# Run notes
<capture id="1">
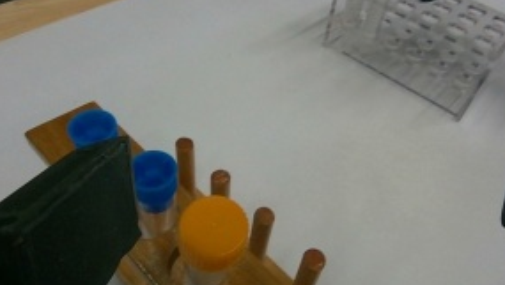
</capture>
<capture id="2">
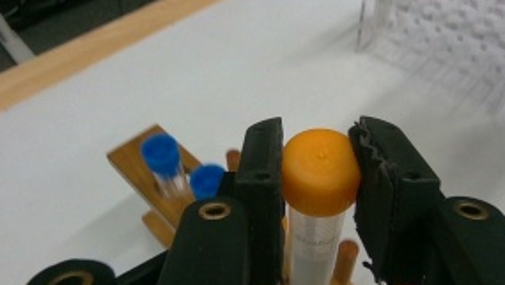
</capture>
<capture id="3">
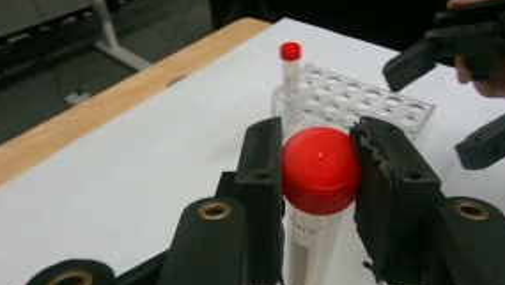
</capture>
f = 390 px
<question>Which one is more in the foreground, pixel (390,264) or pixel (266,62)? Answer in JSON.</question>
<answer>{"estimate": "pixel (390,264)"}</answer>
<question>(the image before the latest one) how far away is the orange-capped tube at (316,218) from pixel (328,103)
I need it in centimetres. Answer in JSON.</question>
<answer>{"estimate_cm": 28.6}</answer>
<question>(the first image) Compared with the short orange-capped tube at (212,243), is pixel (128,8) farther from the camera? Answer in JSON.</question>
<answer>{"estimate": true}</answer>
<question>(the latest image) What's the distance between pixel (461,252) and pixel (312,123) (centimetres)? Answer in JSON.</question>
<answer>{"estimate_cm": 35.0}</answer>
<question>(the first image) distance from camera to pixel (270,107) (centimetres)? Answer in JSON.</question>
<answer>{"estimate_cm": 33.0}</answer>
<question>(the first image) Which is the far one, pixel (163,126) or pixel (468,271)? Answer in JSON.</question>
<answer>{"estimate": "pixel (163,126)"}</answer>
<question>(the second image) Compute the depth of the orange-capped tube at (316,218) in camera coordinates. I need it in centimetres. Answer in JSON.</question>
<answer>{"estimate_cm": 8.9}</answer>
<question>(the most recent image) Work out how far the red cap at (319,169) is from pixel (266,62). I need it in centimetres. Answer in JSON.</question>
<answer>{"estimate_cm": 53.4}</answer>
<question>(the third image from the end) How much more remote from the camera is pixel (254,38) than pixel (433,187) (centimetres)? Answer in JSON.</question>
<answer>{"estimate_cm": 11.3}</answer>
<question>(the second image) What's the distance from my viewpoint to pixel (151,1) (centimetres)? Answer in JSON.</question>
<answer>{"estimate_cm": 174.3}</answer>
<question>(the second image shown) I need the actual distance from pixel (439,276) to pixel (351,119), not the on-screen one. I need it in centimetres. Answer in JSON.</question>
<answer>{"estimate_cm": 28.7}</answer>
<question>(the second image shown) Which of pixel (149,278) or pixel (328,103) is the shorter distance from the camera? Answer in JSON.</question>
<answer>{"estimate": "pixel (149,278)"}</answer>
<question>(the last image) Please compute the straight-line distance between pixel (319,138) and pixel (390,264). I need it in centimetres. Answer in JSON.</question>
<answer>{"estimate_cm": 3.1}</answer>
